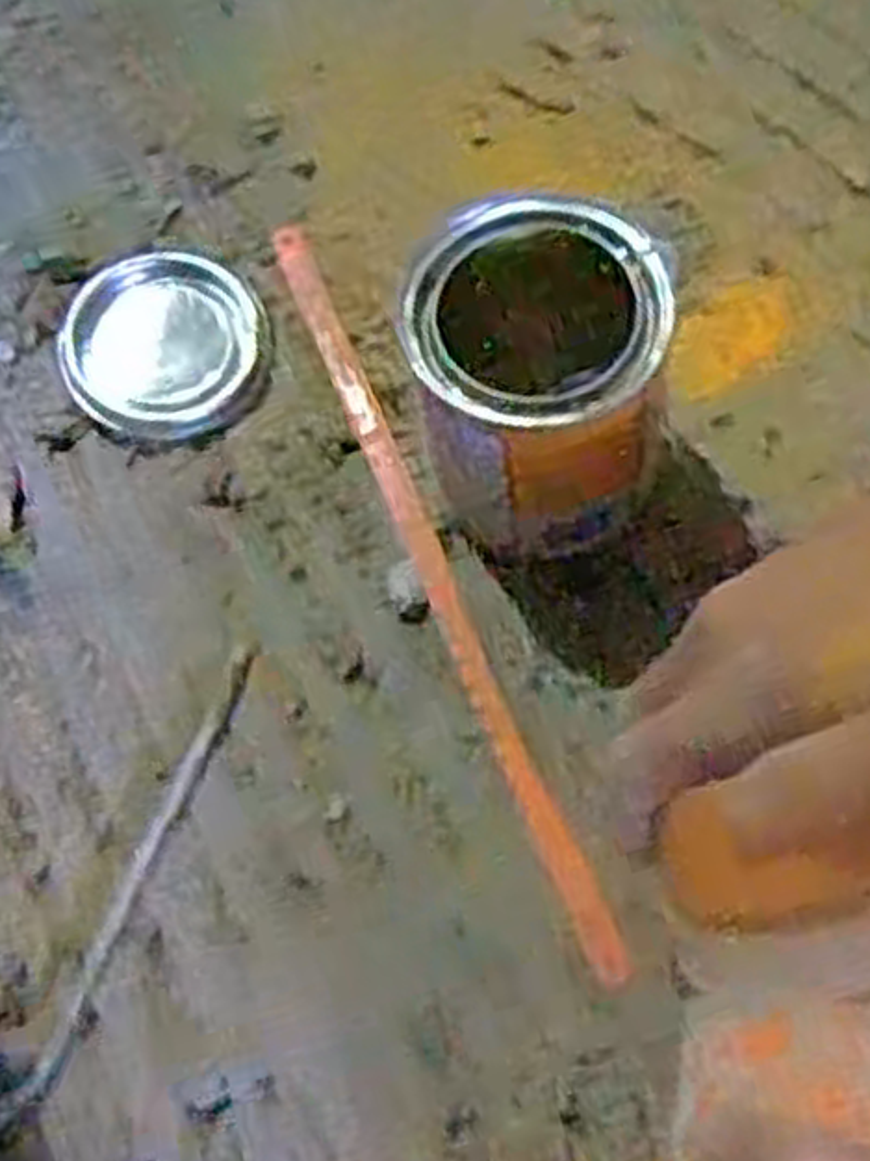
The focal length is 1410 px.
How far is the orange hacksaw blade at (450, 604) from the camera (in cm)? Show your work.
Edges: (278, 230), (618, 983)
Actual span ~ 29.6 cm
Apparent span = sqrt((618 - 278)**2 + (983 - 230)**2) = 826 px
Distance = focal length * actual span / apparent span = 1410 * 29.6 / 826 = 50.5 cm
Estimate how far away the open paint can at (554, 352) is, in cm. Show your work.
Edges: (536, 192), (536, 558)
Actual span ~ 12.3 cm
Apparent span = 558 - 192 = 366 px
Distance = focal length * actual span / apparent span = 1410 * 12.3 / 366 = 47.4 cm
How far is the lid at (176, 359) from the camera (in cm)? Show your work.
Edges: (55, 347), (270, 347)
Actual span ~ 8.1 cm
Apparent span = 270 - 55 = 215 px
Distance = focal length * actual span / apparent span = 1410 * 8.1 / 215 = 53.1 cm
